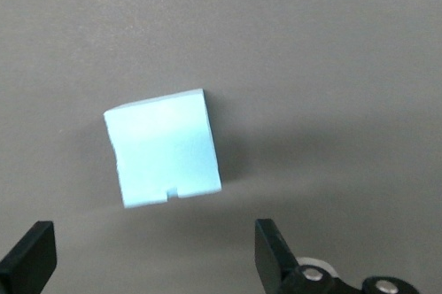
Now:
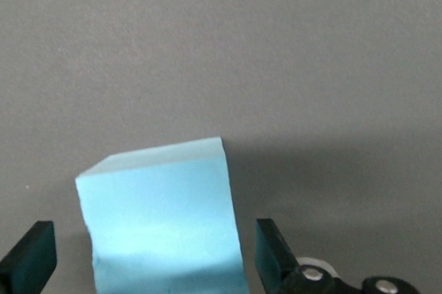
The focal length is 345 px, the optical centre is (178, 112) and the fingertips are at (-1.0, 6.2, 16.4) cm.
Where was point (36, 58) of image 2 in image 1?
[63, 34]
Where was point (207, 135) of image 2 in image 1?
[192, 87]
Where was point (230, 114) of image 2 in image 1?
[209, 72]
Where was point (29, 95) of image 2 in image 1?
[59, 62]
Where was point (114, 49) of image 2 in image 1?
[122, 25]
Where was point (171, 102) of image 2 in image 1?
[165, 64]
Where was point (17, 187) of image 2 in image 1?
[52, 132]
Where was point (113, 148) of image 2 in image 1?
[124, 99]
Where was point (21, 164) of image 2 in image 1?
[55, 114]
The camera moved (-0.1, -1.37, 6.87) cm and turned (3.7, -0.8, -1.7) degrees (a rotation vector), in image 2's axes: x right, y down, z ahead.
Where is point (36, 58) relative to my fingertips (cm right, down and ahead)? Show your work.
Same point in image 1: (63, 34)
Lens distortion: small
With the camera's turn undone = (63, 34) rotated by (-3.7, 0.8, 1.7) degrees = (72, 54)
Disparity in x = 72 - 36 = 36 px
Pixels from centre = 72 - 178 = -106 px
Depth = (focal length * move right - pixels from centre * move ahead) / disparity = (345 * (-0.1) - (-106) * 6.87) / 36 = (-34.5 - (-728.22)) / 36 = 693.72 / 36 = 19.3 cm
Right of the camera = (x - centre x) * depth / focal length = (36 - 178) * 19.3 / 345 = -7.9 cm
Down from the camera = (y - centre y) * depth / focal length = (58 - 112) * 19.3 / 345 = -3.0 cm
Offset = (right, down, depth) - fingertips = (-7.9, -3.0, 19.3) - (-1.0, 6.2, 16.4) = (-6.9, -9.2, 2.9) cm
Is that point where the fingertips would close? no
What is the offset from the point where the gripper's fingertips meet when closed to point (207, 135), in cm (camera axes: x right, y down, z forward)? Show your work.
Same point in image 1: (192, 87)
Lens distortion: small
With the camera's turn undone = (192, 87) rotated by (-3.7, 0.8, 1.7) degrees = (197, 110)
Disparity in y = 110 - 135 = -25 px
Pixels from centre = 110 - 112 = -2 px
Depth = (focal length * move down - pixels from centre * move ahead) / disparity = (345 * (-1.37) - (-2) * 6.87) / (-25) = (-472.65 - (-13.74)) / (-25) = -458.91 / (-25) = 18.4 cm
Right of the camera = (x - centre x) * depth / focal length = (207 - 178) * 18.4 / 345 = 1.5 cm
Down from the camera = (y - centre y) * depth / focal length = (135 - 112) * 18.4 / 345 = 1.2 cm
Offset = (right, down, depth) - fingertips = (1.5, 1.2, 18.4) - (-1.0, 6.2, 16.4) = (2.5, -5.0, 2.0) cm
Is that point where the fingertips would close? no
